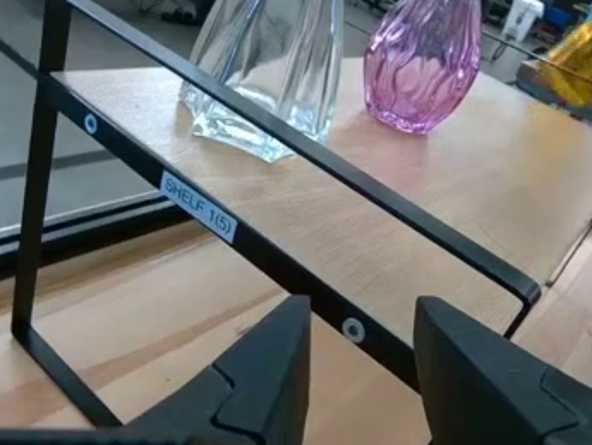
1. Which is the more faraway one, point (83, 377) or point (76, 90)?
point (83, 377)
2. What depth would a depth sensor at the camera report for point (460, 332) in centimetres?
about 8.5 cm
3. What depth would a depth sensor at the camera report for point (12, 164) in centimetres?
about 188.9 cm
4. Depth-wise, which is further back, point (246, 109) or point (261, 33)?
point (261, 33)
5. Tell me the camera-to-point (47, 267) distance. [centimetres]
about 34.8 cm
